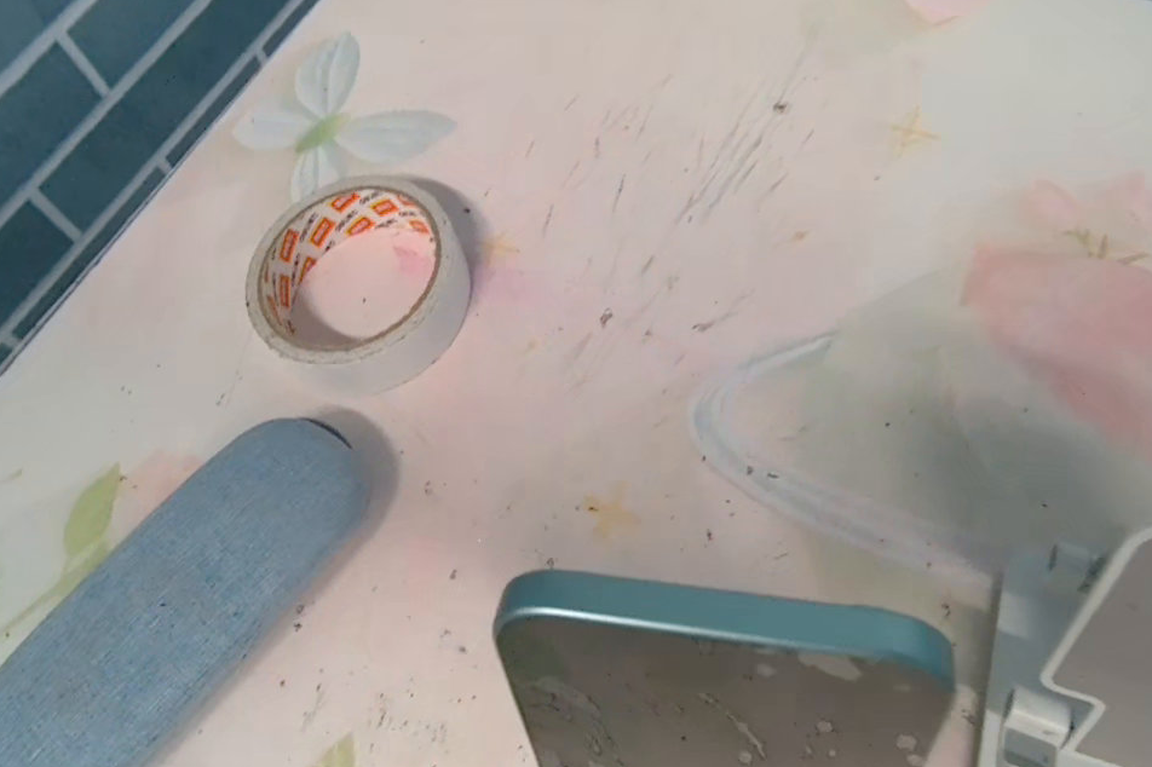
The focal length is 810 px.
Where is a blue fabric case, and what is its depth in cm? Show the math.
Position in the image: (176, 607)
Opposite edges: (98, 567), (221, 684)
Size in pixels = √((221 − 98)² + (684 − 567)²) = 170 px
Real size ≈ 6.0 cm
Distance from the camera = focal length × real size / size in pixels = 810 × 6.0 / 170 = 28.6 cm
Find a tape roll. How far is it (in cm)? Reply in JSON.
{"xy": [369, 205], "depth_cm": 37.9}
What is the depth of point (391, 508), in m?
0.330
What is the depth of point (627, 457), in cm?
32.8
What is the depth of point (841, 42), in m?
0.408
